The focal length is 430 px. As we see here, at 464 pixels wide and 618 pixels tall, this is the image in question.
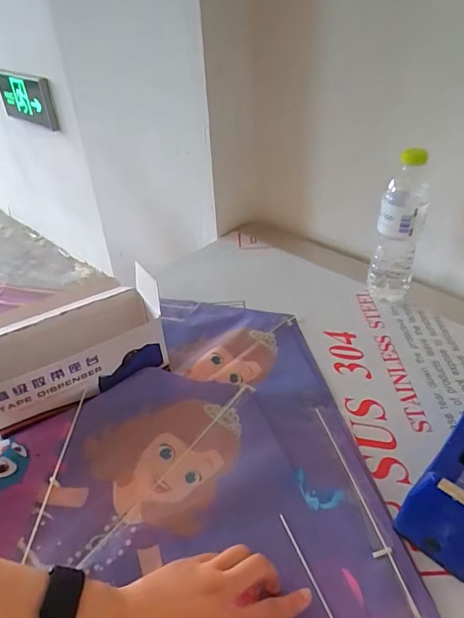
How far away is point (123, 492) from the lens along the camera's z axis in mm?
444

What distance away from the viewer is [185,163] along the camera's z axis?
1.47 meters

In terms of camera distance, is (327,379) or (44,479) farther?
(327,379)

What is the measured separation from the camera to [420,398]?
527mm

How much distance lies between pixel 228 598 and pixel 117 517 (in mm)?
160

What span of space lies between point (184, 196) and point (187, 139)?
0.31 meters

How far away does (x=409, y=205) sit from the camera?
1.901 feet

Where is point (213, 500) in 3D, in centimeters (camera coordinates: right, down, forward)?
(-1.9, 19.4, 43.2)

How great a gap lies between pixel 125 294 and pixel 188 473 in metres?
0.23

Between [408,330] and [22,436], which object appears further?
[408,330]

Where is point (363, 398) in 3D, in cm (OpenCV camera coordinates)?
(16.3, 11.1, 53.1)

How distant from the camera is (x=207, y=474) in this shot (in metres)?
0.46

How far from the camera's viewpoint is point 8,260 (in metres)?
1.68

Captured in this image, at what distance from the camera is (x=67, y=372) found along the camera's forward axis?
0.47 m

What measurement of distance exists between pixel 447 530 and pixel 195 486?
0.766ft

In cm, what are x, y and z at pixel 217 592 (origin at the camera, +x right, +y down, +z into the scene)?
(-1.1, 20.5, 30.7)

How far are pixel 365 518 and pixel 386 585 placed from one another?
5.6 cm

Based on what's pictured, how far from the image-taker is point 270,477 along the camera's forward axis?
450mm

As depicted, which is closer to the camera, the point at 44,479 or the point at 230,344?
the point at 44,479

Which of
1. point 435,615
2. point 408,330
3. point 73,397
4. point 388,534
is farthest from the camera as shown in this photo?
point 408,330

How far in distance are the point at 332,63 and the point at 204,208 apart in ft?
2.43

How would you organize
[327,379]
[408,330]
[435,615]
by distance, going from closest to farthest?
1. [435,615]
2. [327,379]
3. [408,330]

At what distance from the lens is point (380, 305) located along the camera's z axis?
0.67 m
